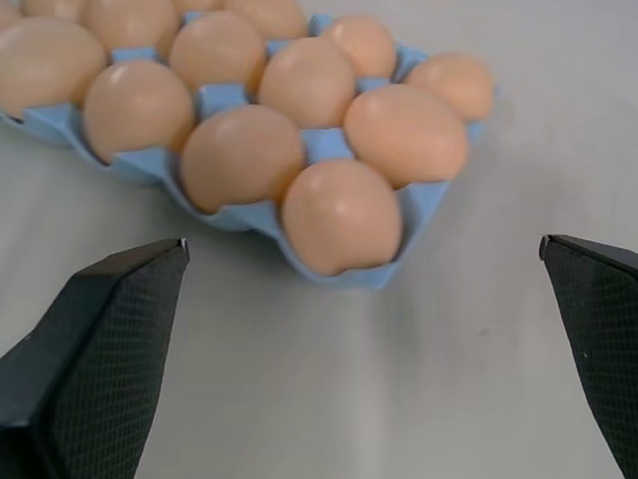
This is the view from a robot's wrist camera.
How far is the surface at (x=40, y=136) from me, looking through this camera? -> ~21.1 cm
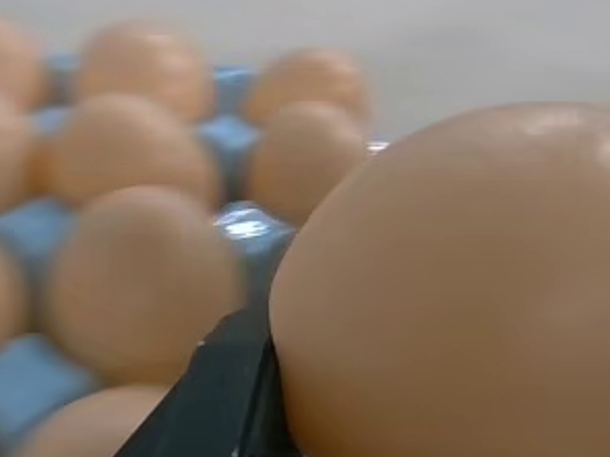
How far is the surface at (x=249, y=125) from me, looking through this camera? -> ~26.0 cm
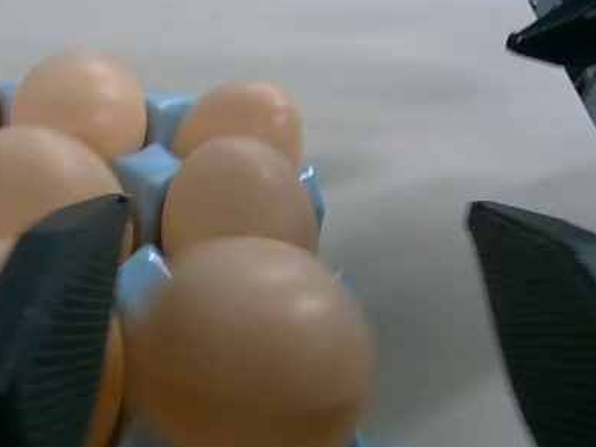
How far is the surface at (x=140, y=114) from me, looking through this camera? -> ~17.5 cm
